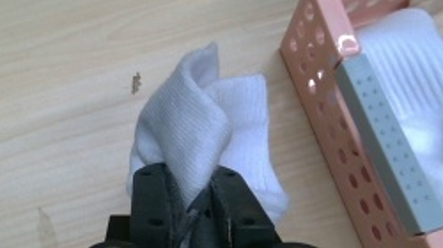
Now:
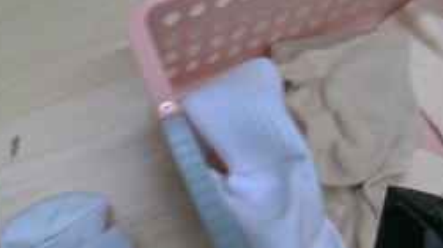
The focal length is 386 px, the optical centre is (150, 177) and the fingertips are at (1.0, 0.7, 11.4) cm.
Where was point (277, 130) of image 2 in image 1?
out of view
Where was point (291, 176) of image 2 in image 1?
out of view
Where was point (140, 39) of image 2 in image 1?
out of view
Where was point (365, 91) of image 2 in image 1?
out of view
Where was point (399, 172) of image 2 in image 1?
out of view
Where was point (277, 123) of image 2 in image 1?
out of view
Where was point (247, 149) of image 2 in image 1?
[411, 97]
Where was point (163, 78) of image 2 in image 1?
[344, 13]
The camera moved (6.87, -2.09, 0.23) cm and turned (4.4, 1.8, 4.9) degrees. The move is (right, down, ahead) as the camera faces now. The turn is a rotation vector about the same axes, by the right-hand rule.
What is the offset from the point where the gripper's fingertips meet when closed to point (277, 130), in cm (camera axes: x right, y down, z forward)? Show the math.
Same point in image 1: out of view, so can't triangulate
Estimated depth ≈ 18.0 cm
Right of the camera = (x - centre x) · depth / focal length = (277 - 150) · 18.0 / 386 = 5.9 cm
Down from the camera = (y - centre y) · depth / focal length = (130 - 177) · 18.0 / 386 = -2.2 cm
From the fingertips = (right, down, depth) - fingertips = (5.9, -2.2, 18.0) - (1.0, 0.7, 11.4) = (4.9, -2.9, 6.6) cm
Between the fingers? no
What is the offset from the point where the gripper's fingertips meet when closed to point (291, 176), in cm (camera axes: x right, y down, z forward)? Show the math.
Same point in image 1: out of view, so can't triangulate
Estimated depth ≈ 17.2 cm
Right of the camera = (x - centre x) · depth / focal length = (291 - 150) · 17.2 / 386 = 6.3 cm
Down from the camera = (y - centre y) · depth / focal length = (176 - 177) · 17.2 / 386 = 0.0 cm
From the fingertips = (right, down, depth) - fingertips = (6.3, 0.0, 17.2) - (1.0, 0.7, 11.4) = (5.3, -0.7, 5.8) cm
Between the fingers? no
